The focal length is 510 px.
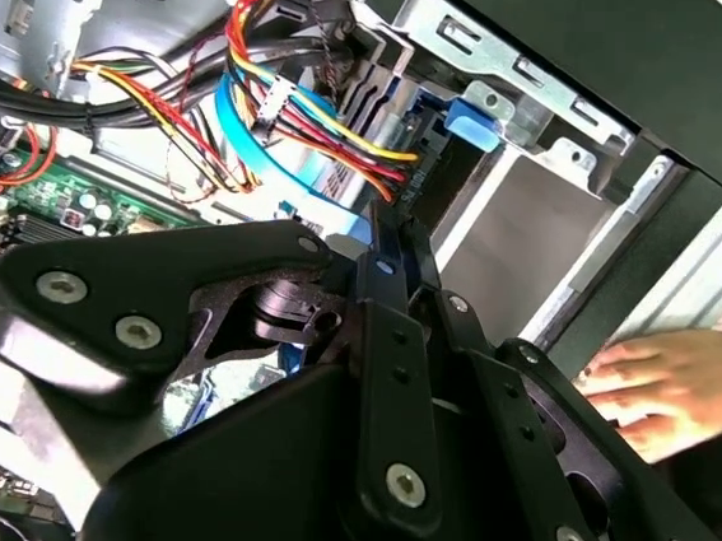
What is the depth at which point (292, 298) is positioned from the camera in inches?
4.28

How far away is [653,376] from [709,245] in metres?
0.112

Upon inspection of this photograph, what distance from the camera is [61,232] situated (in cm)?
29.2

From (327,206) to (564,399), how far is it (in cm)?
8.6

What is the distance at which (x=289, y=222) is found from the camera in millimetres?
117

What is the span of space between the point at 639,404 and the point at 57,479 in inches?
16.53

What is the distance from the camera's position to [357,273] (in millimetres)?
118

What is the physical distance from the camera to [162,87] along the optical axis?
0.782 feet

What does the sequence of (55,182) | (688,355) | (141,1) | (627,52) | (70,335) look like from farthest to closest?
(688,355), (55,182), (141,1), (627,52), (70,335)

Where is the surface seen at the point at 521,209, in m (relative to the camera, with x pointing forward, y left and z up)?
(0.259, -0.082, 0.031)

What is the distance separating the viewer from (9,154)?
275 millimetres

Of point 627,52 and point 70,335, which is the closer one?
point 70,335

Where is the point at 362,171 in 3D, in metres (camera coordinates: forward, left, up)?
(0.162, 0.000, 0.032)

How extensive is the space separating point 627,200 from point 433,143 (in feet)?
0.217

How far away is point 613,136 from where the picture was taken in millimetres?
159

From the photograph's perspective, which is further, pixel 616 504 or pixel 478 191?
pixel 478 191

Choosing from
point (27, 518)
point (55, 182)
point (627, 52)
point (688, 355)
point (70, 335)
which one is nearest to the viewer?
point (70, 335)

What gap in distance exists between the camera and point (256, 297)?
107 millimetres

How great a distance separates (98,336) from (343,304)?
0.057 meters

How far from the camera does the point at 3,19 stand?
0.213m

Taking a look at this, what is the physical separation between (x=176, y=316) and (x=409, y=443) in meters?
0.039

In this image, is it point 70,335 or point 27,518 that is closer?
point 70,335

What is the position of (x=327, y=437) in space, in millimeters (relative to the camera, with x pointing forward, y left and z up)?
(76, 5, -25)
